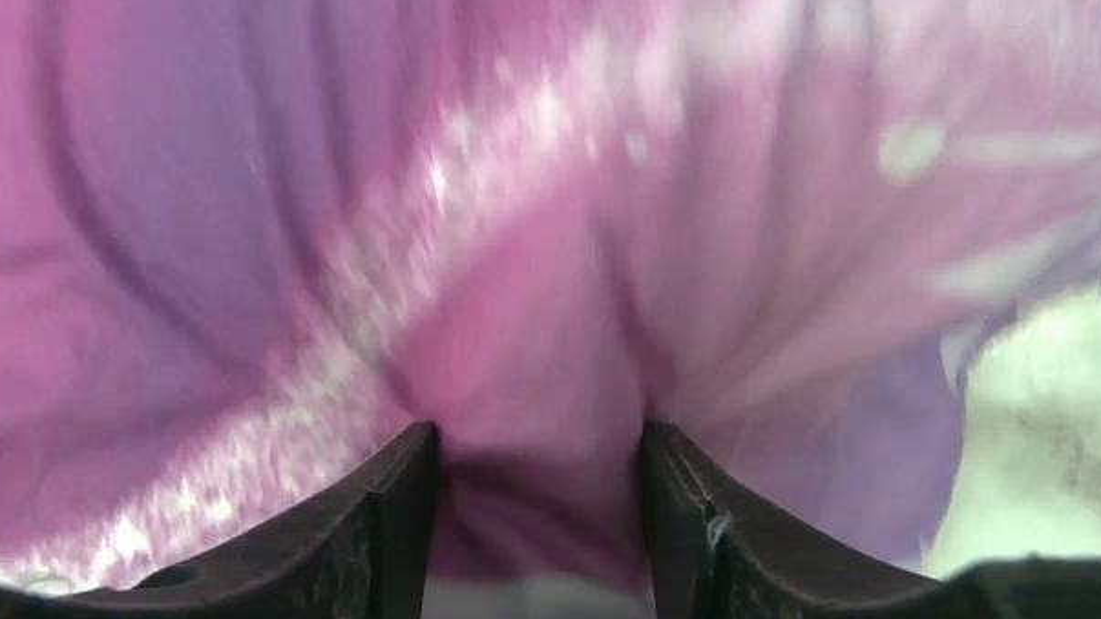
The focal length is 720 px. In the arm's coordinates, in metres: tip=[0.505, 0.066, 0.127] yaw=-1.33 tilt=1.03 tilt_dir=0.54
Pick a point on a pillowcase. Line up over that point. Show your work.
Pillowcase: pixel (535, 181)
Spot straight below the gripper: (540, 436)
Error right in the picture ≈ 0.001 m
Error up in the picture ≈ 0.052 m
Picture right, in the arm's axes = (cos(yaw), sin(yaw)) = (cos(-1.33), sin(-1.33)) = (0.238, -0.971)
Picture up, in the arm's axes = (-sin(yaw), cos(yaw)) = (0.971, 0.238)
Move = error right * picture right + error up * picture up = 0.001 * (0.238, -0.971) + 0.052 * (0.971, 0.238) = (0.051, 0.011) m
Target = tip + move = (0.505, 0.066) + (0.051, 0.011) = (0.556, 0.077) m
Distance to move = sqrt(0.051^2 + 0.011^2) = 0.052 m
Lined up already (within 0.02 m)? 0.052 >= 0.02, so no
